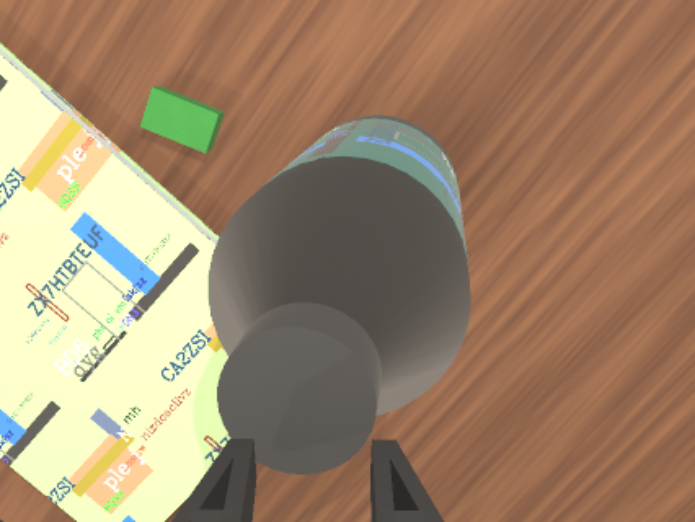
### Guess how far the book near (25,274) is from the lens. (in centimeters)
33.8cm.

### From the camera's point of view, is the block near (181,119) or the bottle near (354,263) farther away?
The block.

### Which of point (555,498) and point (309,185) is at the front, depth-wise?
Point (309,185).

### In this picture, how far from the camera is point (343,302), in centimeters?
15.6cm.

